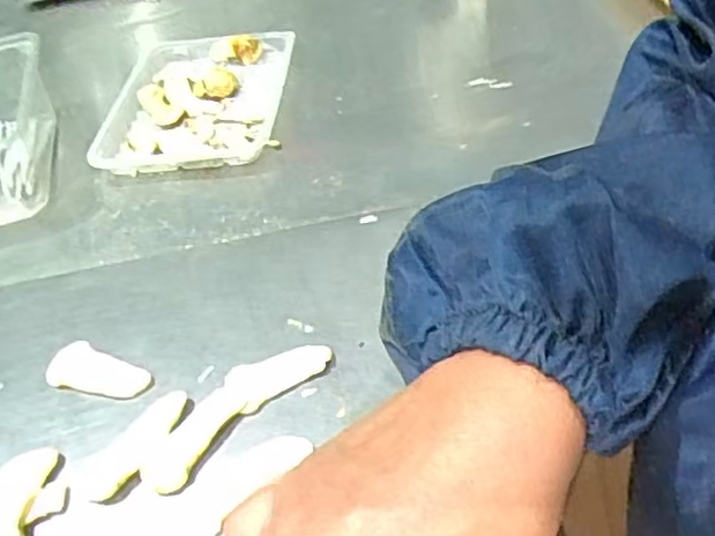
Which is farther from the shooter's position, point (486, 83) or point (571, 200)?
point (486, 83)

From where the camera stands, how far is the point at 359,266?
0.419m

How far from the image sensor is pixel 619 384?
21.5cm

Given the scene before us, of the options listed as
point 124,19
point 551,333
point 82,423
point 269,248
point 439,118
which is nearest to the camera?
point 551,333

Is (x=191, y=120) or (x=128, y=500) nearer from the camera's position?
(x=128, y=500)

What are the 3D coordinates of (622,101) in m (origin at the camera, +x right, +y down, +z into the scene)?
(0.131, -0.083, 0.354)

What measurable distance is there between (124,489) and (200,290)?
0.427 ft

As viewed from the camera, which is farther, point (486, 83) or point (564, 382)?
point (486, 83)

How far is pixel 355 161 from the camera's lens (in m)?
0.498

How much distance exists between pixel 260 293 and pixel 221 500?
0.131 m

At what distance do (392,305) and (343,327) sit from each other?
0.110m

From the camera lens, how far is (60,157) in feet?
1.845

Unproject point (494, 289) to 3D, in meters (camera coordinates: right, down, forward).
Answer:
(0.045, 0.007, 0.233)

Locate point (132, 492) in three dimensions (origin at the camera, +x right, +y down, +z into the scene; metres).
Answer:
(-0.105, 0.104, 0.331)

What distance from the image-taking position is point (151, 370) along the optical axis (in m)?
0.381

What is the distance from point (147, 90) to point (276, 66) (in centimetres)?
10.7

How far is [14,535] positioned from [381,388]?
0.179 metres

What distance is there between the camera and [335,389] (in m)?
0.358

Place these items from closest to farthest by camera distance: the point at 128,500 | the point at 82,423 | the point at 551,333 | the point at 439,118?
1. the point at 551,333
2. the point at 128,500
3. the point at 82,423
4. the point at 439,118

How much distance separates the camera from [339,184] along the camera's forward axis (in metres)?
0.483

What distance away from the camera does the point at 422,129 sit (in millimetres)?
516

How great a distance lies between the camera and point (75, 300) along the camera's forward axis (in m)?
0.436

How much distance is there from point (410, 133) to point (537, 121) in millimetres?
92
